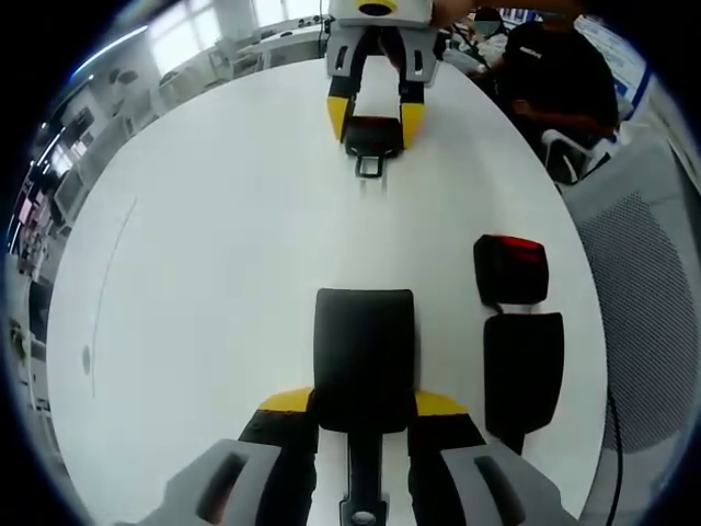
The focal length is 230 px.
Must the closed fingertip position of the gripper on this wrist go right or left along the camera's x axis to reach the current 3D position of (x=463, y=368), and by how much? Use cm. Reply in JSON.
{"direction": "right", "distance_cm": 6.0}

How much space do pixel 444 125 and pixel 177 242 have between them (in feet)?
1.005

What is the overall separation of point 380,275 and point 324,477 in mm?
136

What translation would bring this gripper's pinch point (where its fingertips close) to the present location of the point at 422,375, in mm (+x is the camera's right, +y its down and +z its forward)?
(33, -2, 9)

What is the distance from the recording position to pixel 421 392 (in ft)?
0.320

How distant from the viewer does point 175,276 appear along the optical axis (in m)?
0.151

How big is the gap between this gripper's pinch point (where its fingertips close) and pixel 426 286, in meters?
0.073

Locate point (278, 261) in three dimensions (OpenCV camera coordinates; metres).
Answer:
(-0.056, -0.012, 0.153)

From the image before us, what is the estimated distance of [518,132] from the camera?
0.226 metres

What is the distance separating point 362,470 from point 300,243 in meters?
0.145

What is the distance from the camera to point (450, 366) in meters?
0.126

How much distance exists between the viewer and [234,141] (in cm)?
21.4

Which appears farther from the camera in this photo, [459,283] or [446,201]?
[446,201]

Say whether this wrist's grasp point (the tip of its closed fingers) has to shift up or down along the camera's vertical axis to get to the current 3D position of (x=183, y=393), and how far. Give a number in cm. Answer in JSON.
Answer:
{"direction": "down", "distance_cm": 2.3}

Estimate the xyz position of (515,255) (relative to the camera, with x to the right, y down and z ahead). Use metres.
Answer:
(0.093, -0.014, 0.117)

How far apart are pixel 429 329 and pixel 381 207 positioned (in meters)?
0.094

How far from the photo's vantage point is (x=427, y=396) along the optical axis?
0.308 feet

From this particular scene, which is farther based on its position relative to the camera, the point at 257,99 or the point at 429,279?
the point at 257,99

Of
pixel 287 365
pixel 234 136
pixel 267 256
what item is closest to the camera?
pixel 287 365

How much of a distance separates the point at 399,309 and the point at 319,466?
108mm

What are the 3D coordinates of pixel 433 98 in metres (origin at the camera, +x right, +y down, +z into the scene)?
(0.105, -0.260, 0.246)

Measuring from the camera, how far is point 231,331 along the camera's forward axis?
135mm

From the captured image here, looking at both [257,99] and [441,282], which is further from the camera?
[257,99]

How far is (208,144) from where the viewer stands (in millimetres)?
221

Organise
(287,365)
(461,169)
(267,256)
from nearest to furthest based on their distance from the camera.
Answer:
(287,365) → (267,256) → (461,169)

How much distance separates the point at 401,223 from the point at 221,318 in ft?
0.472

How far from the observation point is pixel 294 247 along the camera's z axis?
0.515ft
